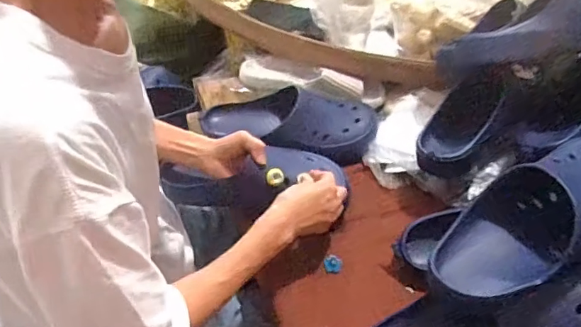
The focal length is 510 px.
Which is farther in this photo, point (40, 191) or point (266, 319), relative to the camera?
point (266, 319)

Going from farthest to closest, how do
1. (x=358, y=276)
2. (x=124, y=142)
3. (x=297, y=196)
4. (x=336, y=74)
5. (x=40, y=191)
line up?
1. (x=336, y=74)
2. (x=358, y=276)
3. (x=297, y=196)
4. (x=124, y=142)
5. (x=40, y=191)

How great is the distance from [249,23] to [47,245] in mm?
656

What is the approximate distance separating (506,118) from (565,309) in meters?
0.312

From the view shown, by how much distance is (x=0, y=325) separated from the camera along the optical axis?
0.572 m

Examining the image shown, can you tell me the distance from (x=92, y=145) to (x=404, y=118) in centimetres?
63.1

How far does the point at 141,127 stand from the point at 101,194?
152mm

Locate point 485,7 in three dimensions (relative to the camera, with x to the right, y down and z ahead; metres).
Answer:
(0.330, -0.264, 0.869)

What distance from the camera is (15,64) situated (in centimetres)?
35.1

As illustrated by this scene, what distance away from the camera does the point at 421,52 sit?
935 mm

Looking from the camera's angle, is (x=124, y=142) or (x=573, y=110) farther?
(x=573, y=110)

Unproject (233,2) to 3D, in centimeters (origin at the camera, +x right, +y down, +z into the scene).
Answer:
(-12.5, -35.2, 110.9)

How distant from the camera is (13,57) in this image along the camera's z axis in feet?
1.160

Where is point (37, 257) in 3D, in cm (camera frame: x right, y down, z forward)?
(-19.8, 7.4, 39.0)

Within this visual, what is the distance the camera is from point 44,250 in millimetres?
386

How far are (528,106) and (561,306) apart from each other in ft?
1.049

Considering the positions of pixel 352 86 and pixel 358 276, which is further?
pixel 352 86

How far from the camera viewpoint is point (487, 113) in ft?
2.524

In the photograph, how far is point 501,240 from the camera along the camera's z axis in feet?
1.879

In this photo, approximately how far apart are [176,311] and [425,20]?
25.80 inches

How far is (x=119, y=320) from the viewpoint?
44.1 cm

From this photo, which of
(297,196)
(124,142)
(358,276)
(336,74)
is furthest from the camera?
(336,74)

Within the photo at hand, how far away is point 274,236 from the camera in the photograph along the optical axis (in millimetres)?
612
